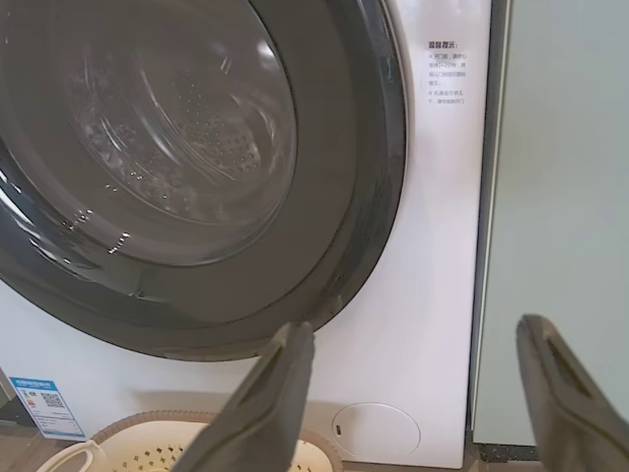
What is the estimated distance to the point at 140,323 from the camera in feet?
1.805

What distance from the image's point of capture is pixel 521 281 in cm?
45.9

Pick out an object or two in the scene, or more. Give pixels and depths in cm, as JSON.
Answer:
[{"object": "door", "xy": [125, 130], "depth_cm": 51.6}]

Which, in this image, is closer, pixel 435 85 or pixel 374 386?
pixel 435 85

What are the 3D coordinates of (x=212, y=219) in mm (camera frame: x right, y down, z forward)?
(-97, -15, 523)

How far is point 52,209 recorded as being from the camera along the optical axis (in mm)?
557

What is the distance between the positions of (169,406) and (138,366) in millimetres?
70

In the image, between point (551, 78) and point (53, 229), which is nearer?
point (551, 78)

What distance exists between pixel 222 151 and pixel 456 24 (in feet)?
0.774

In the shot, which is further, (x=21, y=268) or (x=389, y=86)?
(x=21, y=268)

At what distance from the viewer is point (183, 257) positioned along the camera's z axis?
54.0cm

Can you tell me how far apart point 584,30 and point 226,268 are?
0.375 metres

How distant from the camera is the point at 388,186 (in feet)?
1.307

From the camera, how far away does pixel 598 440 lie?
0.214 ft

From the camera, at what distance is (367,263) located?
437 mm

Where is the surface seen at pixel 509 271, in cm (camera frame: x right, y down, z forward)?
(18.6, 3.4, 45.7)

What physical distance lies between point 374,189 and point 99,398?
19.76 inches

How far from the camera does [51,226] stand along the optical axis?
55.6cm
